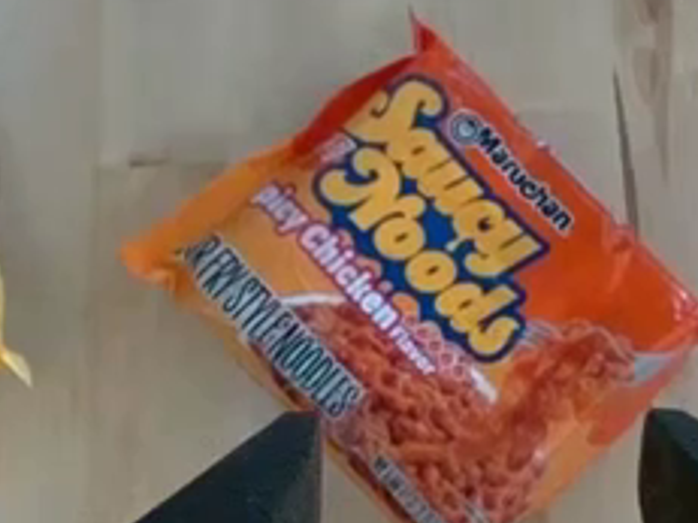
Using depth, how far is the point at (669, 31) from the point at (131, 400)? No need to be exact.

Around 0.21 metres.

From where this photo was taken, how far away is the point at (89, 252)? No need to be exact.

0.32 metres from the camera.

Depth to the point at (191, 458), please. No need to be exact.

Looks like 0.30 metres.

